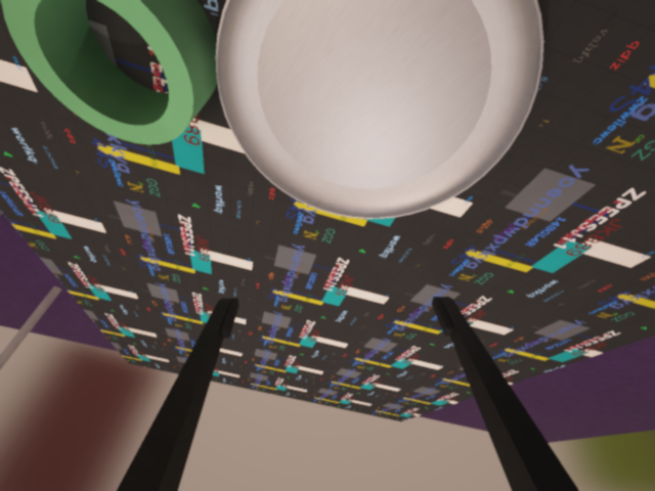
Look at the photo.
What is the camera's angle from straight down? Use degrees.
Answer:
52°
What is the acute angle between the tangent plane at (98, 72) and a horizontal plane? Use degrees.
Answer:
90°
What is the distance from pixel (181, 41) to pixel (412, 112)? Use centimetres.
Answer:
15.7cm
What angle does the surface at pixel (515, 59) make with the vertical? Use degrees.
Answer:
66°
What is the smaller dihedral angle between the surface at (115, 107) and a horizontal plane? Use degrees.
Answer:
90°
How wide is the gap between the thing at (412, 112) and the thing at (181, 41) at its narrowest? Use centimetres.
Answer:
0.5cm
